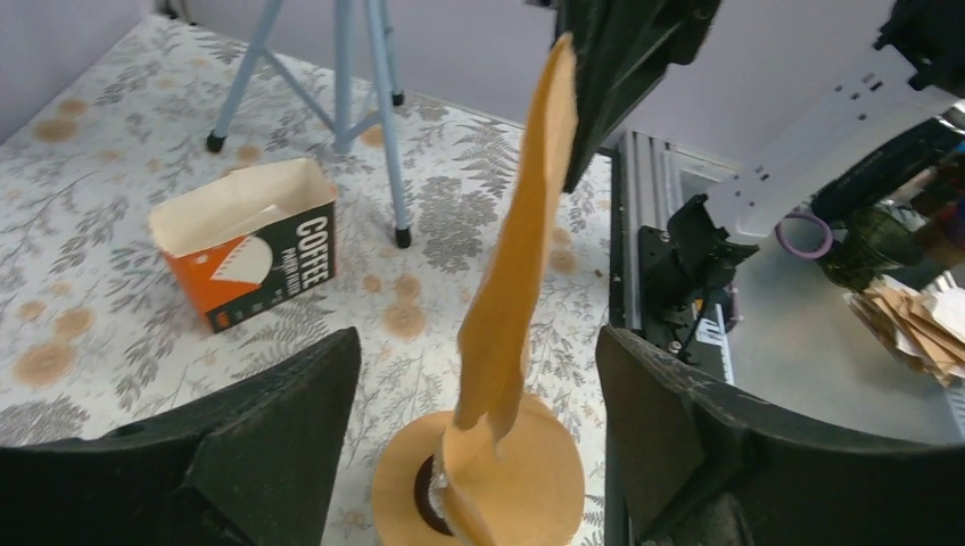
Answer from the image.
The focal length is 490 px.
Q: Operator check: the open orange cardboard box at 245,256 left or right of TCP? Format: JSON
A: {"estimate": "left"}
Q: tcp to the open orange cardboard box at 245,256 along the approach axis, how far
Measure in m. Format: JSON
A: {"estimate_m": 0.197}
